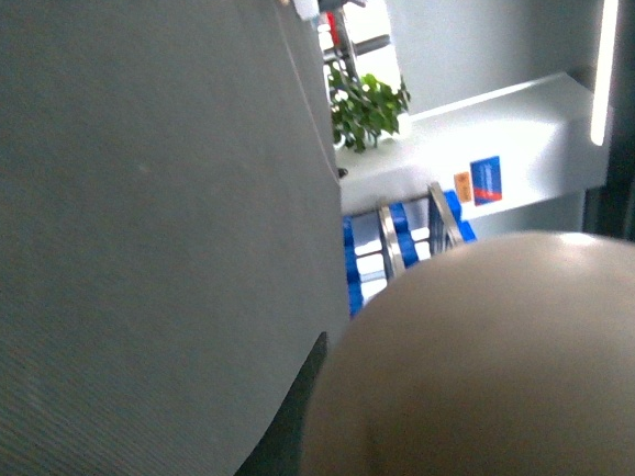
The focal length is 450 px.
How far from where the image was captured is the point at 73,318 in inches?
7.42

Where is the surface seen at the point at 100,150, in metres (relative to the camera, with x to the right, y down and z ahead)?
(-0.116, -0.047, 0.236)

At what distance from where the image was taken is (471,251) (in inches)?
3.37

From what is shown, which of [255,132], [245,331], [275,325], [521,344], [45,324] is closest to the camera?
[521,344]

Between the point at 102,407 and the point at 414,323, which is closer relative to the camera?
the point at 414,323

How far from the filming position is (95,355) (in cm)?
19.4

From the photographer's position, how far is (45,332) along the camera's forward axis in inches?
6.55

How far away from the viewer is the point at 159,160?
0.30m

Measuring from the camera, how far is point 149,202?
0.27 meters

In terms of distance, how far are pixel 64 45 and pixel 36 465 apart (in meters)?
0.20

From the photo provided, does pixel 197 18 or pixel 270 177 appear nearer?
pixel 197 18

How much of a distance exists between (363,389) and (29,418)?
0.14m

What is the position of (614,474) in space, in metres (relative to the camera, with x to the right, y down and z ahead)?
(0.038, 0.030, 0.056)

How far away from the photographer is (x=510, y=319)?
70mm

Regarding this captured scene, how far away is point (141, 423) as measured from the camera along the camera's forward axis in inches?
8.39

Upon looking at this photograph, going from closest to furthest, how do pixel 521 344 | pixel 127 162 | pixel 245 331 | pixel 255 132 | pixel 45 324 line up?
pixel 521 344
pixel 45 324
pixel 127 162
pixel 245 331
pixel 255 132

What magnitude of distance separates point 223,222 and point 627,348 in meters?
0.35

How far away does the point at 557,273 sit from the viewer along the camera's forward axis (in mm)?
73

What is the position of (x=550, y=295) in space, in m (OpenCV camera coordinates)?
(0.038, 0.009, 0.071)

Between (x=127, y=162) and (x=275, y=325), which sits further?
(x=275, y=325)

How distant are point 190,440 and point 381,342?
0.21 metres

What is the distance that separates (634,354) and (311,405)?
0.178 ft

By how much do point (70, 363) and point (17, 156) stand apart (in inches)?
3.37
